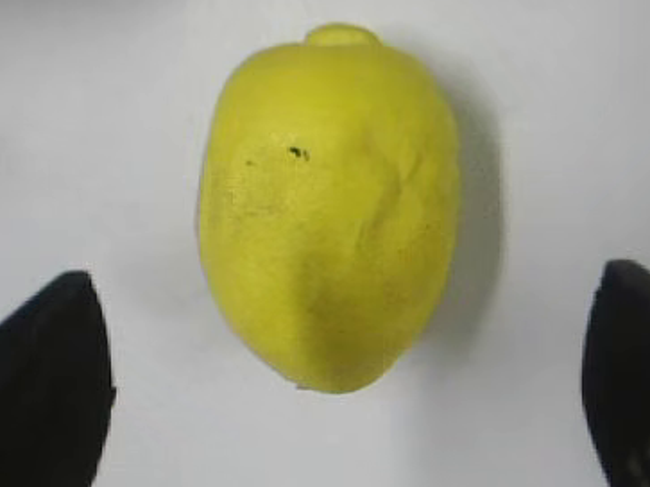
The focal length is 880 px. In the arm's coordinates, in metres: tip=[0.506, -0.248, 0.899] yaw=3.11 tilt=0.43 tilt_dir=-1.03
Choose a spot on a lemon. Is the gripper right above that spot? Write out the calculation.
Lemon: at (330, 210)
Going straight down, the gripper lands at: (411, 264)
Offset right in the image ≈ -0.014 m
Offset up in the image ≈ 0.012 m
Image right, in the arm's axes = (cos(yaw), sin(yaw)) = (cos(3.11), sin(3.11)) = (-1.000, 0.032)
Image up, in the arm's axes = (-sin(yaw), cos(yaw)) = (-0.032, -1.000)
Move = offset right · image right + offset up · image up = -0.014 · (-1.000, 0.032) + 0.012 · (-0.032, -1.000) = (0.014, -0.012) m
Goal = tip + move = (0.506, -0.248) + (0.014, -0.012) = (0.520, -0.260) m
Length of the move = √(0.014² + (-0.012)²) = 0.018 m
Lined up (within 0.02 m)? 0.018 < 0.02, so yes
